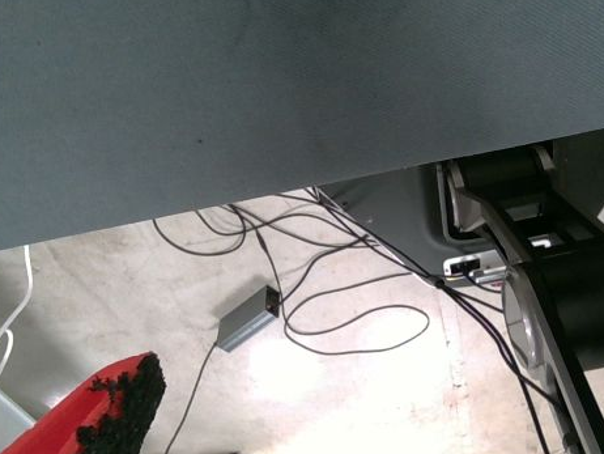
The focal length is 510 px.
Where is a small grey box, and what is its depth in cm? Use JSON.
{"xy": [246, 319], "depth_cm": 136.3}
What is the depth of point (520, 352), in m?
0.550
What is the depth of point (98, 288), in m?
1.330
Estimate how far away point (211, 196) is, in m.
0.196
